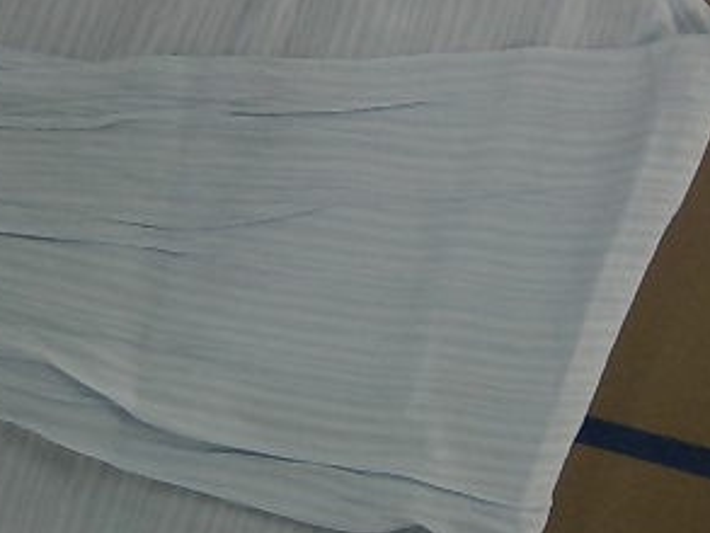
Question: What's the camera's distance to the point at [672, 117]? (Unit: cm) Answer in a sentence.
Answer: The point at [672, 117] lies at roughly 38.5 centimeters from the camera.

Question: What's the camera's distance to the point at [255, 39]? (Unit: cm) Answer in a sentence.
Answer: The point at [255, 39] lies at roughly 38.7 centimeters from the camera.

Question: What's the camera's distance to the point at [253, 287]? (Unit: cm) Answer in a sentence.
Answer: The point at [253, 287] lies at roughly 37.7 centimeters from the camera.

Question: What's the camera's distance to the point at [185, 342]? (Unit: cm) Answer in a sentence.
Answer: The point at [185, 342] lies at roughly 37.1 centimeters from the camera.

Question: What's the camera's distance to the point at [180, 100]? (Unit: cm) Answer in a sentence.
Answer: The point at [180, 100] lies at roughly 38.1 centimeters from the camera.

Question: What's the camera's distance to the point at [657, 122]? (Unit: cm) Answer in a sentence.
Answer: The point at [657, 122] lies at roughly 38.5 centimeters from the camera.

